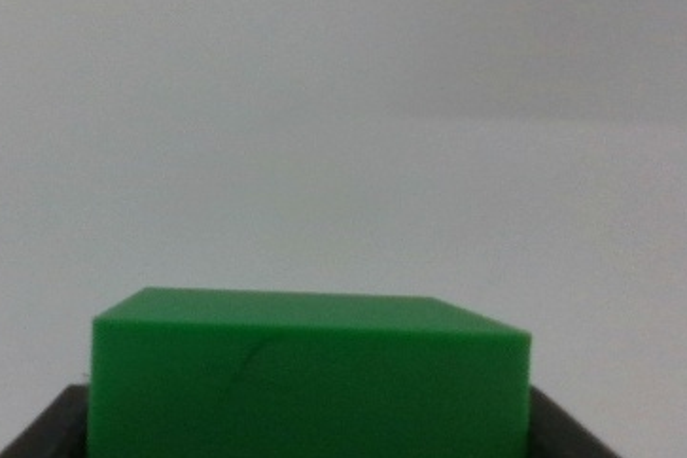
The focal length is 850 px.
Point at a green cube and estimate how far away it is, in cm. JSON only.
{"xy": [309, 419], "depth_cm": 10.5}
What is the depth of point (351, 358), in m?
0.105
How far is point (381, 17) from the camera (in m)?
0.260
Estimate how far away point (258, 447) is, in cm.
10.5
